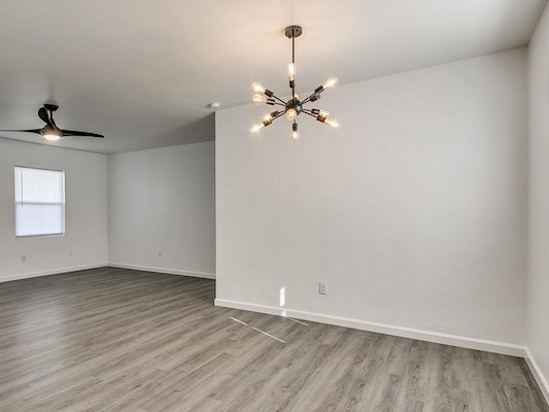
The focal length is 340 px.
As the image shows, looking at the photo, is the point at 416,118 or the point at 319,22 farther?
the point at 416,118

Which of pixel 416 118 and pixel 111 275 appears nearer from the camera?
pixel 416 118

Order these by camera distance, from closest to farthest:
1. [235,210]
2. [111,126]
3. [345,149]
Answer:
[345,149] < [235,210] < [111,126]

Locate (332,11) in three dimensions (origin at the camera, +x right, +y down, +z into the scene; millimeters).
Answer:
(406, -1384, 2481)

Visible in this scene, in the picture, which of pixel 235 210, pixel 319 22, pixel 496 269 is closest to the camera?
pixel 319 22

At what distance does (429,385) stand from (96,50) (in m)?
3.86

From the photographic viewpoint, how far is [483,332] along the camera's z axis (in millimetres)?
3208

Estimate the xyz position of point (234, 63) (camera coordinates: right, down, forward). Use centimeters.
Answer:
(-39, -137, 326)

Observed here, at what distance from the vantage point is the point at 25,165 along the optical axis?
642 cm

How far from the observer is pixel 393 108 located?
11.9ft

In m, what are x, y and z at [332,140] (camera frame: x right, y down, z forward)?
(0.65, -0.74, 3.91)

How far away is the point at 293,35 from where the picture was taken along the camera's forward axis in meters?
2.72

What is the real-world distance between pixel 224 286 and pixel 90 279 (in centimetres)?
341

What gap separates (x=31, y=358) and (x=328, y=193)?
3.36 meters

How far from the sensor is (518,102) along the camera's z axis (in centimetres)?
314

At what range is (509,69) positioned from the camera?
10.5ft

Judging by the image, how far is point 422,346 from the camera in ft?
10.8

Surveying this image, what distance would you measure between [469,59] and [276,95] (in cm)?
201

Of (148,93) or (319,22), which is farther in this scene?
(148,93)

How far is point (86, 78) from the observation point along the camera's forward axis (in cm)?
350

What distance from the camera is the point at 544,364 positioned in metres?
2.50

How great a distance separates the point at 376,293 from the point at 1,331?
4142 millimetres

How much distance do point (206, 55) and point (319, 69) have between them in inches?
44.9
